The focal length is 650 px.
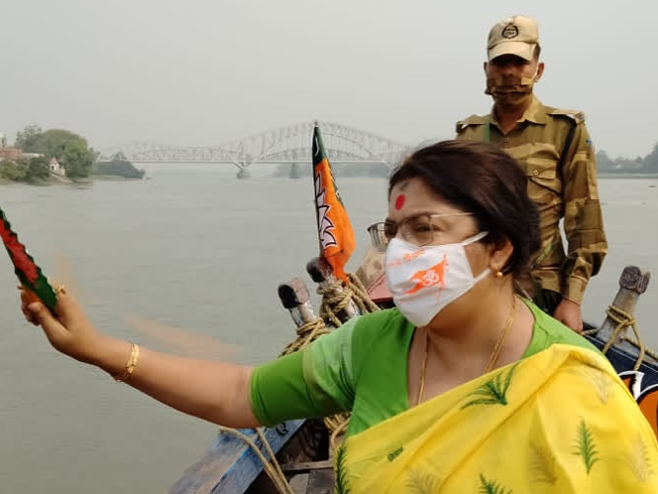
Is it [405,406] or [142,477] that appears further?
[142,477]

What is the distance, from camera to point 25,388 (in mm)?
6689

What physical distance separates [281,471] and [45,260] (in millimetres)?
1157

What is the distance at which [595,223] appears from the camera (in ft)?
7.76

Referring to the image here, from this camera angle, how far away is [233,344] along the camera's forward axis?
812cm

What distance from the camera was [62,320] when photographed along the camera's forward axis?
1121mm

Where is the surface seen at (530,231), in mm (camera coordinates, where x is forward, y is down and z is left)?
(1108, -26, -345)

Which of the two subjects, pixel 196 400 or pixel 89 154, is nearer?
pixel 196 400

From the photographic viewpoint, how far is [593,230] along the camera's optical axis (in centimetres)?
237

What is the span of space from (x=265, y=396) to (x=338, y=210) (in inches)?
72.5

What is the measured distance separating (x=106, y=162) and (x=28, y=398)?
43.8 meters

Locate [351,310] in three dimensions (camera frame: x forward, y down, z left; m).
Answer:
(2.89, 0.28, -0.10)

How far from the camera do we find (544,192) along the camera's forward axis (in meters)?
2.41

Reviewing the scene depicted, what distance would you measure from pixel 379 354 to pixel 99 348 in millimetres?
499

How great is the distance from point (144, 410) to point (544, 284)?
15.0ft

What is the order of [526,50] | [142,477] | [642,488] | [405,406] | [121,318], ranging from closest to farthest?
[642,488], [405,406], [526,50], [142,477], [121,318]

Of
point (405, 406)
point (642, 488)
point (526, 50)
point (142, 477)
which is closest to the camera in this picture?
point (642, 488)

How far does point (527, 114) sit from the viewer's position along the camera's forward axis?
2.42 meters

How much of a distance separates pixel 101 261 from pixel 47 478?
9636 mm

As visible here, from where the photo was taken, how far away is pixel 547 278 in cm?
246

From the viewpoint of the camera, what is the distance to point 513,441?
931 mm

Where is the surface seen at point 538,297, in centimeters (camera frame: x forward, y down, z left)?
(249, 19, -81)

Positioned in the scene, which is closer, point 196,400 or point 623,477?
point 623,477
